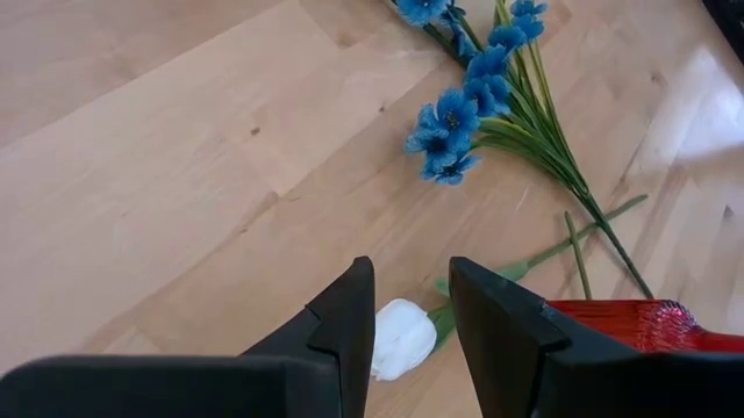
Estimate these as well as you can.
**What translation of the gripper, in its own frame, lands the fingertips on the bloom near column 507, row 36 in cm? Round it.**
Right by 9 centimetres, up by 8 centimetres and forward by 21 centimetres.

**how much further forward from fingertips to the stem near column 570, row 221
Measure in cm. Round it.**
Roughly 20 centimetres.

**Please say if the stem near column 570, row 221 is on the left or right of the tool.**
Right.

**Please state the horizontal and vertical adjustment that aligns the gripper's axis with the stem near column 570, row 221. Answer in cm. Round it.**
Right by 15 centimetres and down by 6 centimetres.

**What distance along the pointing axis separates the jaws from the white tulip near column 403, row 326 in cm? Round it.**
Roughly 8 centimetres.

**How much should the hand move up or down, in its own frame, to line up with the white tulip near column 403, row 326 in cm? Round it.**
Down by 7 centimetres.

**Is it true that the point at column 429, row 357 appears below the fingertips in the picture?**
Yes.

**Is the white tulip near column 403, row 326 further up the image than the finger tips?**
No.

